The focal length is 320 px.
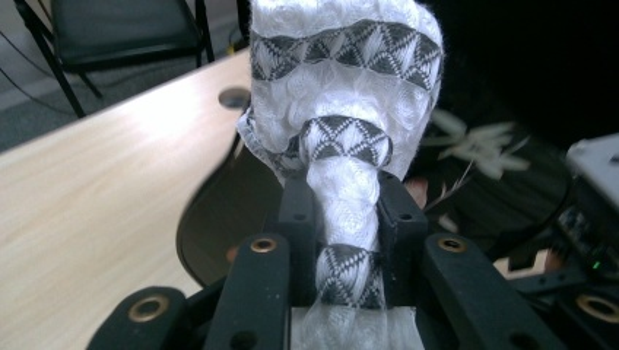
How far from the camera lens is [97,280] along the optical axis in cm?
28.1

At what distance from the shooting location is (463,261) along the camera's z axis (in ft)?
0.20

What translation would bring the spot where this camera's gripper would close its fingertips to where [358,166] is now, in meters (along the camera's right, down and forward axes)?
(0.003, -0.010, -0.035)

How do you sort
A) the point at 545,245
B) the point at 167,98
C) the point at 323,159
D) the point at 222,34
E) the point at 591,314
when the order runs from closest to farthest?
the point at 591,314, the point at 323,159, the point at 545,245, the point at 167,98, the point at 222,34

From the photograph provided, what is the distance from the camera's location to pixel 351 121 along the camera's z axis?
0.268 feet

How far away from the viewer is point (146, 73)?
143.2cm

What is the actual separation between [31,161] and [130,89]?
117.0 centimetres

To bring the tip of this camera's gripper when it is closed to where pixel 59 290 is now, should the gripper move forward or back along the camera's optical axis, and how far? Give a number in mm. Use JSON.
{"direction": "forward", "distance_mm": 159}

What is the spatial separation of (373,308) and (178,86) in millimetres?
446

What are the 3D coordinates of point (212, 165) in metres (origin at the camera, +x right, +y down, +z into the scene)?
(-0.113, -0.011, 0.369)

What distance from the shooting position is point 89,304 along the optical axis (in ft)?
0.88

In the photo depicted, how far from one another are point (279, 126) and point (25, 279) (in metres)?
0.32

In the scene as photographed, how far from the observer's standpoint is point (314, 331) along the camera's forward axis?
0.247ft

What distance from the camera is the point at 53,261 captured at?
0.939 feet

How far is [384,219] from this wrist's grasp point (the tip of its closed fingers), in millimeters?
40

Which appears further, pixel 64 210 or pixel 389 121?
pixel 64 210

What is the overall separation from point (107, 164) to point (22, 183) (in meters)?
0.08

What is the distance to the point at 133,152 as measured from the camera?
36.8 cm

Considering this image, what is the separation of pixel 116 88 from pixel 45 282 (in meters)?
1.32

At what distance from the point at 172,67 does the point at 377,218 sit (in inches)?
64.08

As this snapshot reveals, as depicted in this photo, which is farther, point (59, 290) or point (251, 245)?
point (59, 290)

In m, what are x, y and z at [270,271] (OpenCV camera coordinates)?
(-0.007, 0.018, 0.060)

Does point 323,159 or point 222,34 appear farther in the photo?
point 222,34

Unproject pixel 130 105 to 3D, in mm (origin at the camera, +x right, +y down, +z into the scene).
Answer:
(-234, -91, 411)

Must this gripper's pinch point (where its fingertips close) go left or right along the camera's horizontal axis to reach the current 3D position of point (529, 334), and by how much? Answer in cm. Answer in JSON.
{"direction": "right", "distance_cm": 2.2}

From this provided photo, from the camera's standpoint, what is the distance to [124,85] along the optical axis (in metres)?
1.37

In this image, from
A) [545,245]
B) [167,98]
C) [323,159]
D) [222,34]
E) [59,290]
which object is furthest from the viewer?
[222,34]
